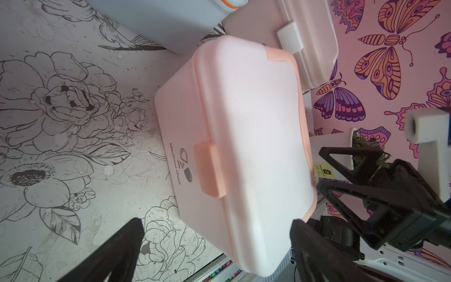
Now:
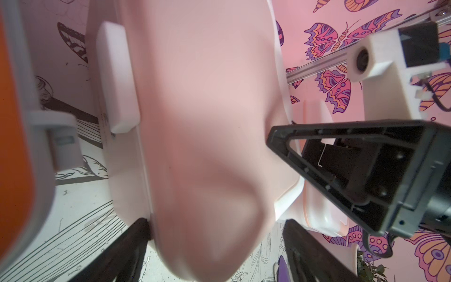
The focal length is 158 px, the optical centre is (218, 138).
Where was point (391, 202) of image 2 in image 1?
moved
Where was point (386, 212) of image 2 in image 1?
moved
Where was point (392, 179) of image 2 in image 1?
moved
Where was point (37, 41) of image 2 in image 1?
out of view
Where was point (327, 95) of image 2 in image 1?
[343, 19]
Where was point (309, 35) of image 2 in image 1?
out of view
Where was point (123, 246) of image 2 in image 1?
on the gripper
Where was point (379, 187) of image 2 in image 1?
moved
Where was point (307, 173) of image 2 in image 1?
moved
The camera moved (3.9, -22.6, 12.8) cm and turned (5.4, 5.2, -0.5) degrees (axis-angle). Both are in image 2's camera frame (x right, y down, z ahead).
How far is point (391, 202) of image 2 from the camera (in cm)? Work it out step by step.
Match in image 1: it moved, so can't triangulate
Estimated depth ≈ 8.9 cm
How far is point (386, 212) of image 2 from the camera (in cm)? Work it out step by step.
Match in image 1: it moved, so can't triangulate
Estimated depth ≈ 9.0 cm
